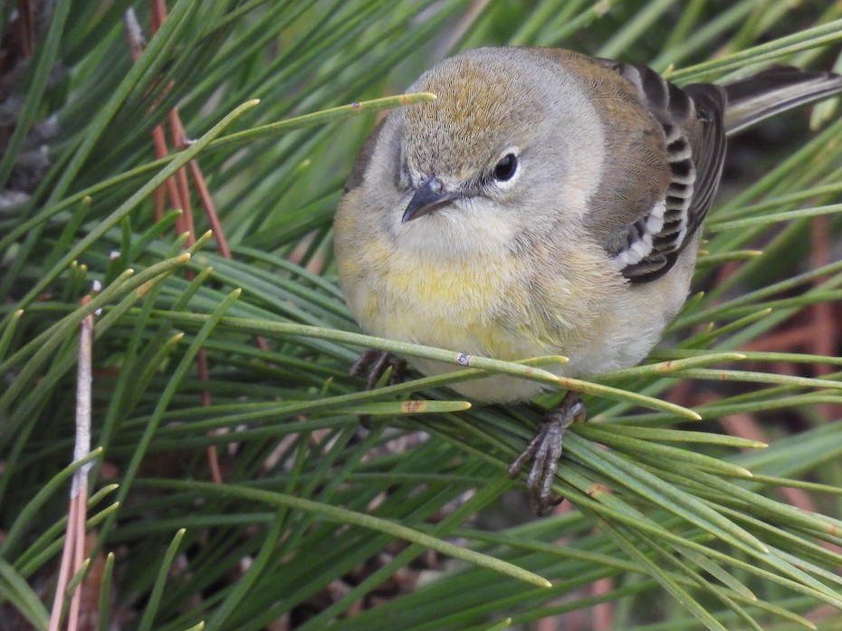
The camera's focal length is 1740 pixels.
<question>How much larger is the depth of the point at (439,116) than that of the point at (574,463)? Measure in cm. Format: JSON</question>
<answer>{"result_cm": 4.8}</answer>
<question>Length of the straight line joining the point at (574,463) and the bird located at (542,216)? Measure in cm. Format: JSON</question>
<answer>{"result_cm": 7.2}</answer>
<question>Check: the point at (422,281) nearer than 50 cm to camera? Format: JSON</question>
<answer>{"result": true}</answer>
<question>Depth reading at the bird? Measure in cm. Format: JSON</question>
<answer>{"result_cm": 30.6}</answer>
